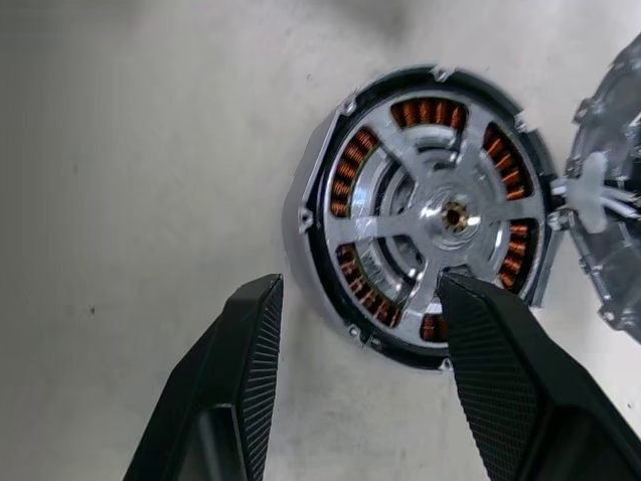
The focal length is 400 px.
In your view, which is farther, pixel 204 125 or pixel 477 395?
pixel 204 125

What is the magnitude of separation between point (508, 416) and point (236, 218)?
91 millimetres

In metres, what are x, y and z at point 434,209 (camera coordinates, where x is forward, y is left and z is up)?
(0.124, -0.035, 0.009)

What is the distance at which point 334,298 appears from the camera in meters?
0.112

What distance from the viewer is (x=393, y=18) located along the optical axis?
0.147 m

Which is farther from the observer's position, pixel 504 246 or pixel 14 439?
pixel 504 246

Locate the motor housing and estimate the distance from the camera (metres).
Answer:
(433, 212), 0.124 metres

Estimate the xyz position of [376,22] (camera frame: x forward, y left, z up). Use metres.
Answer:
(0.145, -0.021, 0.079)

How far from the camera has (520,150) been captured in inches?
5.41

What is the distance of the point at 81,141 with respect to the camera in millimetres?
112

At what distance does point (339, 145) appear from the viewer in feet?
0.372

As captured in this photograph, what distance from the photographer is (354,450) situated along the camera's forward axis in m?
0.139

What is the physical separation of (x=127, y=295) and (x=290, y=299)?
0.050 metres

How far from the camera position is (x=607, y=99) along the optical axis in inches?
4.61

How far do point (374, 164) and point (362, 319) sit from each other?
4.6 centimetres

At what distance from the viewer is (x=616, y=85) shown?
0.373 feet

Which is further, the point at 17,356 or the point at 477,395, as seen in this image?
the point at 17,356

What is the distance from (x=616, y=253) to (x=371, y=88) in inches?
3.45
